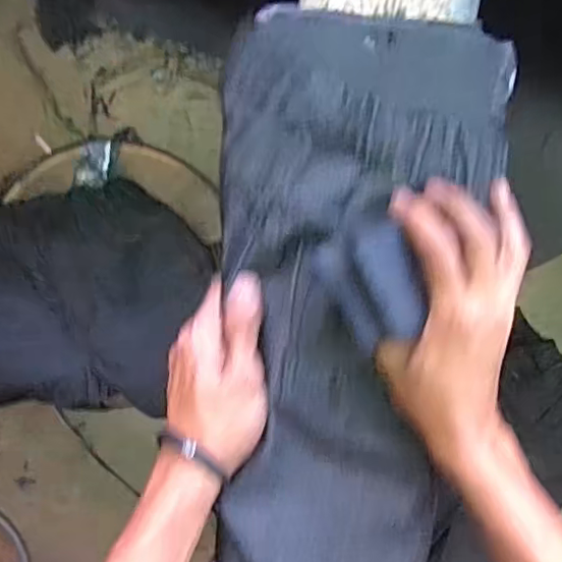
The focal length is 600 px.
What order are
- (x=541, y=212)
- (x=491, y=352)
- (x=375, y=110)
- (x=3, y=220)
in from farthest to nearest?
(x=541, y=212) > (x=3, y=220) > (x=375, y=110) > (x=491, y=352)

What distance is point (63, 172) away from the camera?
83.6cm

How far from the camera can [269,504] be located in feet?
1.227

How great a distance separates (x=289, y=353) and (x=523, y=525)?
17.4 centimetres

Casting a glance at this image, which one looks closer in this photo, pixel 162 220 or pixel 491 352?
pixel 491 352

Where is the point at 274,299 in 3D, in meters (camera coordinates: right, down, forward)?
(-0.003, 0.014, 0.386)

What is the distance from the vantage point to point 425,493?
0.382 metres

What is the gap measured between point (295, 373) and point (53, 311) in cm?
51.6

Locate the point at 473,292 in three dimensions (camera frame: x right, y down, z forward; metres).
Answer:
(0.115, 0.008, 0.349)

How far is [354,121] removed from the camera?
0.396 meters

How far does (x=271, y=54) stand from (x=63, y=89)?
940 mm

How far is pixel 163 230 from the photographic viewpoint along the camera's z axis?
838 millimetres

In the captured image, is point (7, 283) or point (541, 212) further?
point (541, 212)

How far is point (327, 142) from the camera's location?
39.3cm

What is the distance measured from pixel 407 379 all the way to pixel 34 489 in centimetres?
108.9

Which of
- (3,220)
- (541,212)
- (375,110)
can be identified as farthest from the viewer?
(541,212)

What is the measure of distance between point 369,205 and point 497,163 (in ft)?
0.301

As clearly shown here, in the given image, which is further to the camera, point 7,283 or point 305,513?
point 7,283

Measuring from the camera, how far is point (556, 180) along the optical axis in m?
1.230

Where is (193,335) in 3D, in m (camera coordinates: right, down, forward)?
(-0.052, 0.036, 0.376)

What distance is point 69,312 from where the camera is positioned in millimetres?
795

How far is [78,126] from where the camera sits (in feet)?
4.011

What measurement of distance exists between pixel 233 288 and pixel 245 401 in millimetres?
74
